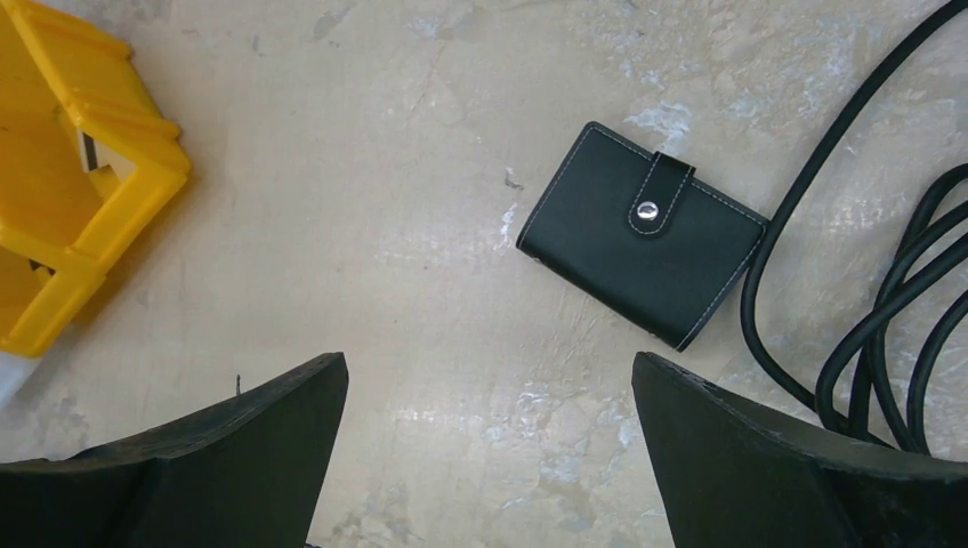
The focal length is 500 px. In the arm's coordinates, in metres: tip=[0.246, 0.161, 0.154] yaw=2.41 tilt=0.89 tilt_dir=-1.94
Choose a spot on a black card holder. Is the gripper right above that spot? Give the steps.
Black card holder: pixel (634, 228)
Where the gripper would land: (590, 327)
Error right in the picture ≈ 0.028 m
Error up in the picture ≈ 0.052 m
Picture right, in the arm's axes = (cos(yaw), sin(yaw)) = (cos(2.41), sin(2.41)) = (-0.744, 0.668)
Picture up, in the arm's axes = (-sin(yaw), cos(yaw)) = (-0.668, -0.744)
Move = error right * picture right + error up * picture up = 0.028 * (-0.744, 0.668) + 0.052 * (-0.668, -0.744) = (-0.056, -0.020) m
New position = tip + move = (0.246, 0.161) + (-0.056, -0.020) = (0.190, 0.141) m
Distance to move = sqrt((-0.056)^2 + (-0.020)^2) = 0.059 m
Lined up (within 0.02 m)? 0.059 >= 0.02, so no
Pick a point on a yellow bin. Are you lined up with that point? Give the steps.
Yellow bin: pixel (79, 206)
Where the gripper would land: (590, 327)
Error right in the picture ≈ -0.412 m
Error up in the picture ≈ 0.087 m
Picture right, in the arm's axes = (cos(yaw), sin(yaw)) = (cos(2.41), sin(2.41)) = (-0.744, 0.668)
Picture up, in the arm's axes = (-sin(yaw), cos(yaw)) = (-0.668, -0.744)
Move = error right * picture right + error up * picture up = -0.412 * (-0.744, 0.668) + 0.087 * (-0.668, -0.744) = (0.248, -0.340) m
New position = tip + move = (0.246, 0.161) + (0.248, -0.340) = (0.494, -0.179) m
Distance to move = sqrt(0.248^2 + (-0.340)^2) = 0.421 m
Lined up (within 0.02 m)? 0.421 >= 0.02, so no
